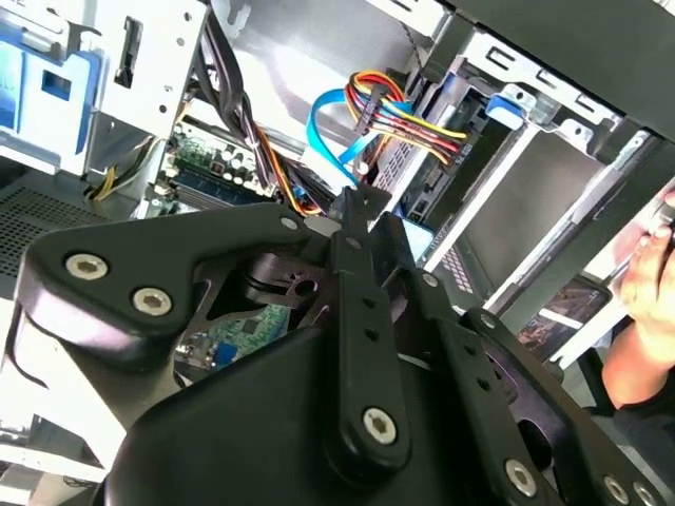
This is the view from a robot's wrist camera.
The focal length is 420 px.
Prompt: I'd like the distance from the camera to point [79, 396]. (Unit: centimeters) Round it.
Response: About 7 cm from the camera.

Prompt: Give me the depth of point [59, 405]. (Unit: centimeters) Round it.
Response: Depth: 7 cm.

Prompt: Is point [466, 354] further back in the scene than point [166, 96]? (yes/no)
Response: no

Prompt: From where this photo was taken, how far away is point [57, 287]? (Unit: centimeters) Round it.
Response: I'd say 6 cm.

